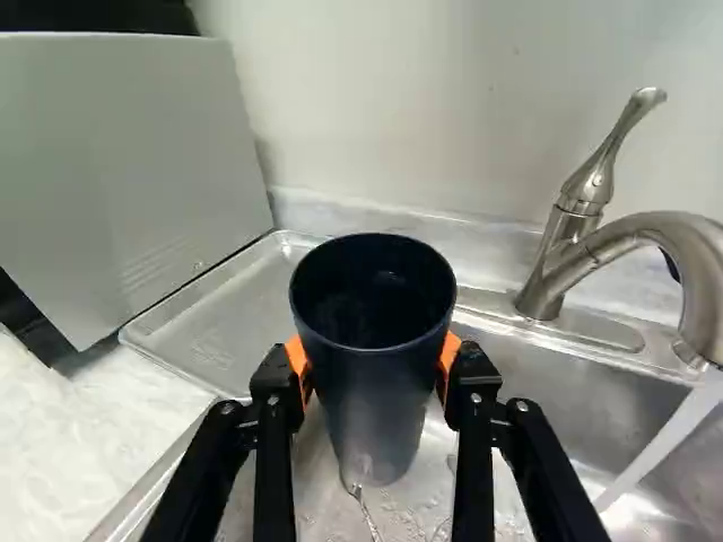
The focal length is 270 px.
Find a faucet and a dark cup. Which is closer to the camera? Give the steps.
Faucet: pixel (576, 248), depth ≈ 26.3 cm
Dark cup: pixel (373, 296), depth ≈ 18.1 cm
Compare the depths: 18.1 < 26.3
Answer: dark cup
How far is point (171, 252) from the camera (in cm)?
37.0
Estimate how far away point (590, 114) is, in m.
0.323
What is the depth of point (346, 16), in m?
0.363
